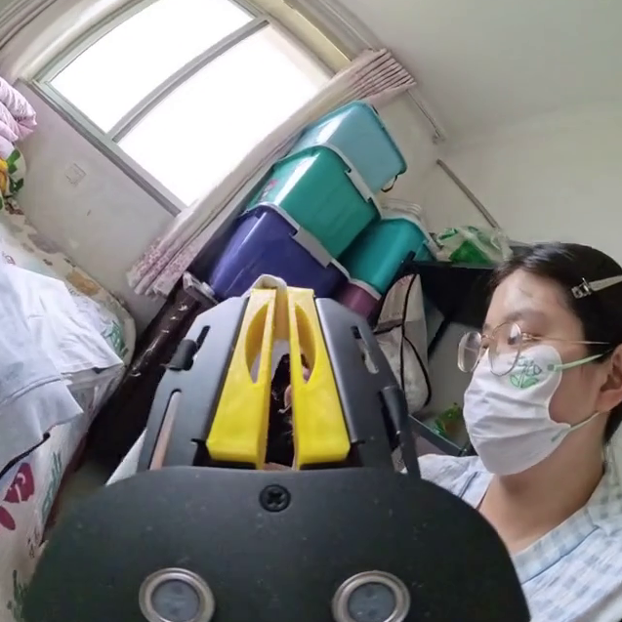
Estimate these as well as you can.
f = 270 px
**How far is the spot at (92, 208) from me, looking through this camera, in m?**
1.073 m

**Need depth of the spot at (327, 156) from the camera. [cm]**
92.8 cm

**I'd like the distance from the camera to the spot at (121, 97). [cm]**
111.8 cm

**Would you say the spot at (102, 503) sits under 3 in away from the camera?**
Yes

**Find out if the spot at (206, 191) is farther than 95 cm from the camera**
Yes

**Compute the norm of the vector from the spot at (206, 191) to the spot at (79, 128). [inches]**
34.8 in

